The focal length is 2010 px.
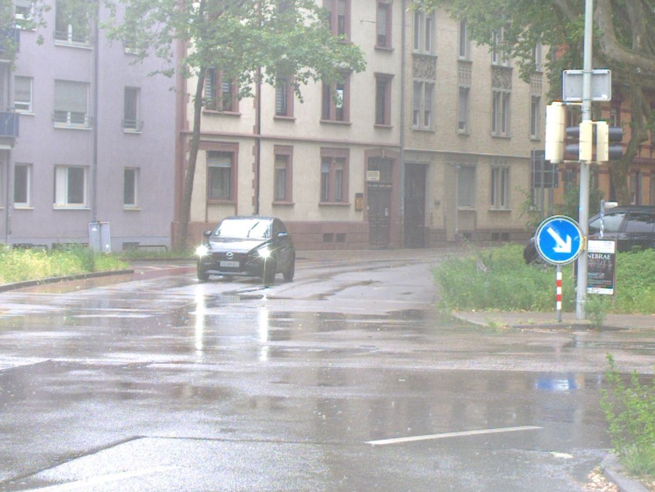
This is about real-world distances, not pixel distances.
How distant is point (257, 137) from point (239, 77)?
2487mm

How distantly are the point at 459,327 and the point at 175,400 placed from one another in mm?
13161

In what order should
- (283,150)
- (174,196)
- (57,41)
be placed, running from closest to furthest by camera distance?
(57,41) < (174,196) < (283,150)

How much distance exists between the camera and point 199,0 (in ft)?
215

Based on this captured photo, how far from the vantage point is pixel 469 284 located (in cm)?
3266

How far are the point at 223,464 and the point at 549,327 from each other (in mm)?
16456

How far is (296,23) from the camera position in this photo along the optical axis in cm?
6428

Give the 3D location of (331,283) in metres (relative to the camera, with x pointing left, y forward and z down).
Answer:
(-0.06, 27.83, 0.51)

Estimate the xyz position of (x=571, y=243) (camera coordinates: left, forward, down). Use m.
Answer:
(-3.35, 27.63, -0.04)

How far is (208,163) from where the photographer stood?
67.5 meters

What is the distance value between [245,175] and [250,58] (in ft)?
43.5

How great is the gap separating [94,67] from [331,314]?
4156cm

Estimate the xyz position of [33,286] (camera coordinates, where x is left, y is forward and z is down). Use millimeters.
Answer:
(5512, 37687, 760)

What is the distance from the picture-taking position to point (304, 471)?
36.6 feet

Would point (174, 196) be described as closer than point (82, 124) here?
No

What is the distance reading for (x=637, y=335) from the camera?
90.0 ft

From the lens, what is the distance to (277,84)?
77.4 m

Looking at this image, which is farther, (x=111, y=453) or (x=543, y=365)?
(x=543, y=365)

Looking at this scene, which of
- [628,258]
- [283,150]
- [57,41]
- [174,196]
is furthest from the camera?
[283,150]

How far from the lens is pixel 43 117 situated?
65.8 meters

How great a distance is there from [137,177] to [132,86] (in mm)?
3153

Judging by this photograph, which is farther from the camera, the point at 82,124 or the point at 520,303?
the point at 82,124

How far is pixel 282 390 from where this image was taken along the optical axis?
1572cm
